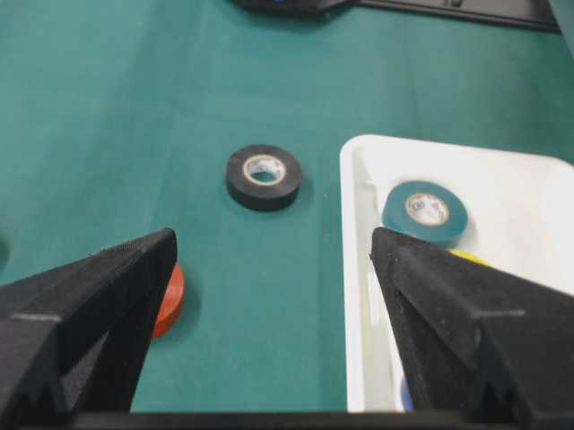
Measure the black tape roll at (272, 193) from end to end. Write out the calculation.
True size ≈ 6.3 cm
Edge pixels: (227, 177), (300, 177)
Apparent size = 300 - 227 = 73 px
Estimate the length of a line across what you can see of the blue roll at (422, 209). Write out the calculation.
True size ≈ 6.9 cm
Edge pixels: (387, 197), (467, 225)
Apparent size = √((467 - 387)² + (225 - 197)²) = 85 px
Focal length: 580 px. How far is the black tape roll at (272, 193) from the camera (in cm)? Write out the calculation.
Depth = focal length · true size / apparent size = 580 · 6.3 / 73 = 50.1 cm
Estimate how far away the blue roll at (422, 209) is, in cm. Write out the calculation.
Depth = focal length · true size / apparent size = 580 · 6.9 / 85 = 47.1 cm
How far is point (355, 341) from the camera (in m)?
0.375
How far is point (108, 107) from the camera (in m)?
0.548
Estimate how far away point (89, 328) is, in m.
0.103
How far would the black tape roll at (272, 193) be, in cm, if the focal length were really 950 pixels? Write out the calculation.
Depth = focal length · true size / apparent size = 950 · 6.3 / 73 = 82.0 cm
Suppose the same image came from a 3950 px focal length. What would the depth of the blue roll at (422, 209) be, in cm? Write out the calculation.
Depth = focal length · true size / apparent size = 3950 · 6.9 / 85 = 320.6 cm
